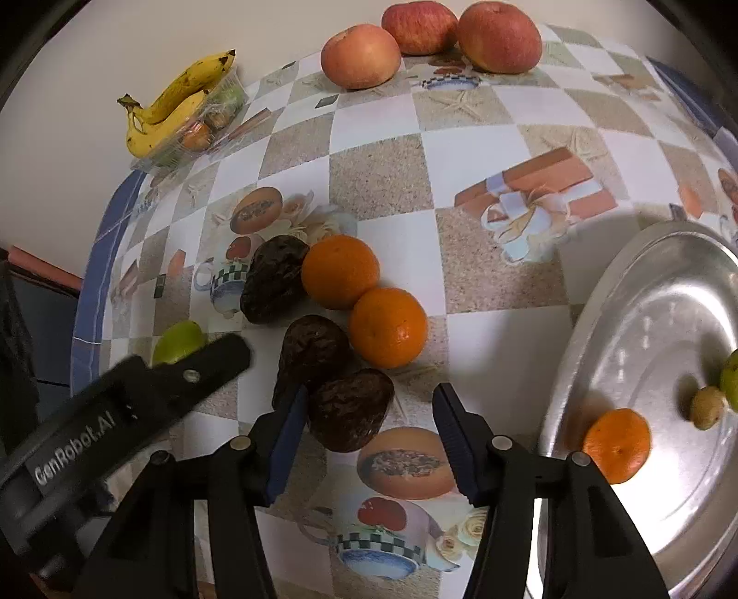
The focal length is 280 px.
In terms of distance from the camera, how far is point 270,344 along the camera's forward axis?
0.548 feet

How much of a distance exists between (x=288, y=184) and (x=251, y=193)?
0.128ft

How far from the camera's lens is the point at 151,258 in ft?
0.81

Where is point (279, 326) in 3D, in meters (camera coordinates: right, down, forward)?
(-0.054, 0.006, 0.167)

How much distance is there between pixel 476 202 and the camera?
0.14 meters

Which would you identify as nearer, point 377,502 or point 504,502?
point 504,502

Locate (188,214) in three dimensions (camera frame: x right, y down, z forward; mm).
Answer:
(-183, -105, 233)

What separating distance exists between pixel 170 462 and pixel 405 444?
10.5cm

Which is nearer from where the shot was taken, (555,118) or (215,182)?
(555,118)

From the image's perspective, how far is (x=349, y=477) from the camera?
0.438ft

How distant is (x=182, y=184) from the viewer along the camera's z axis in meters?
0.26

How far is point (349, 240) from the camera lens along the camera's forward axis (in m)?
0.13

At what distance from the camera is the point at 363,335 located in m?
0.12

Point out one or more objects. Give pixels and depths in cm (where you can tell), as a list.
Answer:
- silver tray (654, 497)
- checked tablecloth (488, 120): 14.4 cm

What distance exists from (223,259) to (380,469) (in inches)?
7.28

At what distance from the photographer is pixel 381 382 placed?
0.400ft

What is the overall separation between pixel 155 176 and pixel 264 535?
1.626 feet

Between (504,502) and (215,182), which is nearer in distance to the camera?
(504,502)
